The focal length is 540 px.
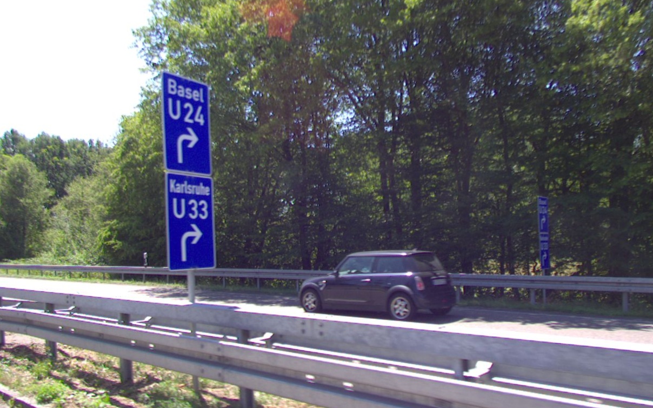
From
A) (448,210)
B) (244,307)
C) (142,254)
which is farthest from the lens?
(142,254)

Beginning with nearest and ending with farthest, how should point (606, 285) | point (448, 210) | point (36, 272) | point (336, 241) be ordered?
point (606, 285) → point (448, 210) → point (336, 241) → point (36, 272)

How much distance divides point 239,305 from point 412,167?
12371 mm

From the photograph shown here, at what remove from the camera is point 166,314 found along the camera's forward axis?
12.9 metres

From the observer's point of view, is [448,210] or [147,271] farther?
[147,271]

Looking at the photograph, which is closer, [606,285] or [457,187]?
[606,285]

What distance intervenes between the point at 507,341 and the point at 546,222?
6.23 metres

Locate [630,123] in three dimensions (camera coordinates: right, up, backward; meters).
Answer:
(9.59, 2.44, -17.17)

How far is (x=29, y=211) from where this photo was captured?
52363 millimetres

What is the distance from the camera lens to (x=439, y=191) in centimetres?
1879

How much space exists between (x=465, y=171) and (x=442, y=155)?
1.11m

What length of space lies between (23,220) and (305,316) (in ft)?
150

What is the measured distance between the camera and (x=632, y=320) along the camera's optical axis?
10670 millimetres

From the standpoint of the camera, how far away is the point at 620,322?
1031cm

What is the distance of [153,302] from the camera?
54.2 feet

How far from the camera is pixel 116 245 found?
29.1 meters

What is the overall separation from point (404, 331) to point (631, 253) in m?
9.59

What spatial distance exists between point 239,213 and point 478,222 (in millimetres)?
13299

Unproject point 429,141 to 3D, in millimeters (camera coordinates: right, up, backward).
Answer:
(3361, 1945, -17744)

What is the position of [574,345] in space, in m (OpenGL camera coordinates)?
(3.67, -2.02, -7.80)

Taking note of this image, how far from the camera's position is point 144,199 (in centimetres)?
3000

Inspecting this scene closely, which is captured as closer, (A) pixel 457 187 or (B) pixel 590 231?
(B) pixel 590 231

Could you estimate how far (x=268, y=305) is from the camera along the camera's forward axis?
14942 millimetres
